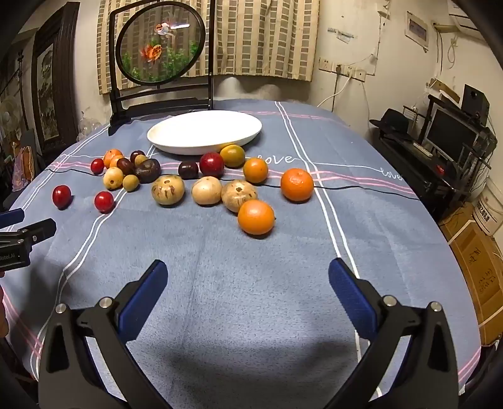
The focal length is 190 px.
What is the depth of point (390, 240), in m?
0.200
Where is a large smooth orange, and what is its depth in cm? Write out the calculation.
Location: (297, 183)
Opposite edges: (280, 185), (313, 185)
Apparent span = 313 − 280 = 33 px
True span ≈ 4.4 cm
Depth = focal length × true span / apparent span = 190 × 4.4 / 33 = 25.3 cm
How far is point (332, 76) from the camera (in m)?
0.945
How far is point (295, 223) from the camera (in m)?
0.227
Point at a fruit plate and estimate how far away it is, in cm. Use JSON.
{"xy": [200, 132], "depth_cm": 42.8}
